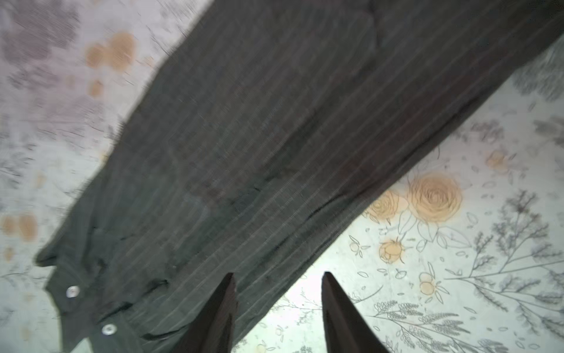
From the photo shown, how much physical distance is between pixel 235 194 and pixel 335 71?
5.45 inches

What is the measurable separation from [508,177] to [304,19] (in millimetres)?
205

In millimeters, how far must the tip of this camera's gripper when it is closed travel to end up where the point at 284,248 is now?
90

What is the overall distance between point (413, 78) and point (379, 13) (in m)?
0.059

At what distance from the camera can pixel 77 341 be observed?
223mm

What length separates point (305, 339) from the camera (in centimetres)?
18.9

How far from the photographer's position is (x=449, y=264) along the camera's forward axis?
162 millimetres

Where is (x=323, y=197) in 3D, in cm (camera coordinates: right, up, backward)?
(3.9, -2.1, -17.5)

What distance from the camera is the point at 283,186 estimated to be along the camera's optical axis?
0.597 feet

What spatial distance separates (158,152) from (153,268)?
4.63 inches

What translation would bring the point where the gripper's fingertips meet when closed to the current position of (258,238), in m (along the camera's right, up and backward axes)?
(-0.017, -0.007, -0.088)

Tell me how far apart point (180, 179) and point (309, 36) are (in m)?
0.174

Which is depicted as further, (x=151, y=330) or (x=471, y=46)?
(x=151, y=330)

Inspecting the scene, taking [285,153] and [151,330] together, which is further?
[151,330]

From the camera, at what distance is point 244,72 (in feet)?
0.631

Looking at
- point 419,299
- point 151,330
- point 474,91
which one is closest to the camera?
point 474,91

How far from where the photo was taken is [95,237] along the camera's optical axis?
0.232 meters

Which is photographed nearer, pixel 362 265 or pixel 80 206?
pixel 362 265

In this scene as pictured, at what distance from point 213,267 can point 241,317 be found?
0.173 feet

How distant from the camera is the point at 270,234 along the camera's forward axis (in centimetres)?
18.1

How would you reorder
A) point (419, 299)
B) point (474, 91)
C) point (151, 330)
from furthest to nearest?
point (151, 330) → point (419, 299) → point (474, 91)

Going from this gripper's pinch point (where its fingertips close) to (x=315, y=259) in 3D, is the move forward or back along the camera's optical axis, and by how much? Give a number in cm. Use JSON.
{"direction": "forward", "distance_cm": 8.7}

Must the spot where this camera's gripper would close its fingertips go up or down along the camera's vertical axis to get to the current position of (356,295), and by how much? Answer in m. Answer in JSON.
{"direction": "down", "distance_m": 0.054}

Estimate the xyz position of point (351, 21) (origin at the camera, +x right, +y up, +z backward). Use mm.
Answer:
(63, 122, -171)

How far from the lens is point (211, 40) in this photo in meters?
0.199

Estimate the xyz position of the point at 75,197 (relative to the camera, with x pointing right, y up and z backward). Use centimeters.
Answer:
(-26.4, -3.1, -25.7)

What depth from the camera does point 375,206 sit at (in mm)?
176
